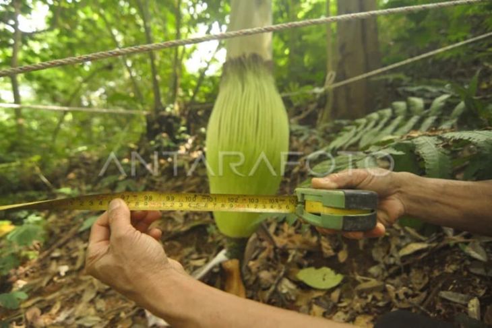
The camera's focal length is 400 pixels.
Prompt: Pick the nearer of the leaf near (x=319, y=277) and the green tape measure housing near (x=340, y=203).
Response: The green tape measure housing

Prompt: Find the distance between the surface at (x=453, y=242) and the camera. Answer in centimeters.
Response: 66.7 centimeters

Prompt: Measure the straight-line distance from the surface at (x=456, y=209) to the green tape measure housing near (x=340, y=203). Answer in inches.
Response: 7.5 inches

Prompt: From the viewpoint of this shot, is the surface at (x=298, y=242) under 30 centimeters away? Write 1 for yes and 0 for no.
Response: 0

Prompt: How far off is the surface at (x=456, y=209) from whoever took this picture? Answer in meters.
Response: 0.549 meters

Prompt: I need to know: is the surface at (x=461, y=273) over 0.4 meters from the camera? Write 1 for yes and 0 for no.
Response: 1

